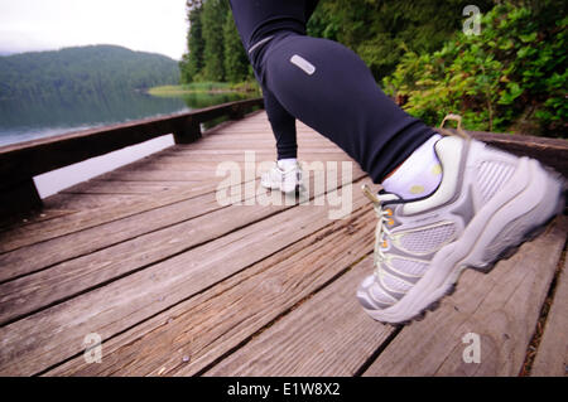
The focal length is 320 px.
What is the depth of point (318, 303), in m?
0.67
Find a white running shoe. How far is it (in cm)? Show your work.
Pixel: (283, 178)
Endpoints: (260, 180), (301, 177)
Size in the image = √((301 - 260)² + (180 - 177)²) = 41 px
Real size ≈ 14.0 cm
Distance = focal length · real size / size in the image = 320 · 14.0 / 41 = 109.3 cm
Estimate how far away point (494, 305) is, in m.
0.63
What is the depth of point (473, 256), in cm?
55.8
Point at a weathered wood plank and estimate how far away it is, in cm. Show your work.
Pixel: (226, 298)
Endpoints: (47, 373), (372, 229)
Size in the image = √((372 - 47)² + (373 - 229)²) = 355 px
Real size ≈ 74.6 cm
Distance = focal length · real size / size in the image = 320 · 74.6 / 355 = 67.2 cm
